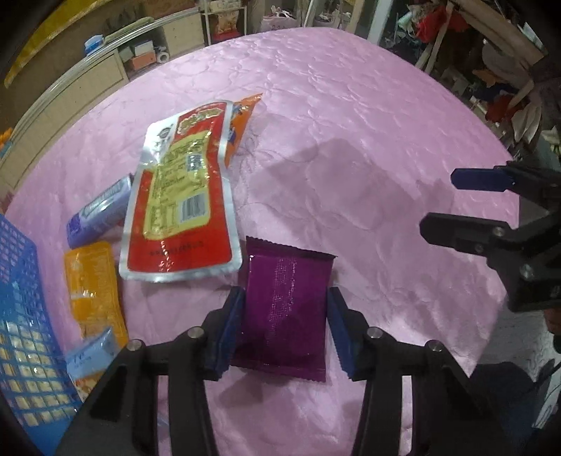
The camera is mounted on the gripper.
camera depth of the purple snack packet located at (286, 309) (cm):
10.4
nearest to cam (pixel (338, 323)|the red-and-yellow pouch located at (182, 196)):
pixel (338, 323)
camera depth of pixel (263, 355) (cm):
9.7
depth of pixel (396, 172) (cm):
15.6
est. distance the red-and-yellow pouch located at (182, 196) to the purple snack packet located at (286, 309) (cm):
8.6
distance from camera to pixel (432, 333) (cm):
10.9
camera depth of pixel (300, 82) (cm):
19.9
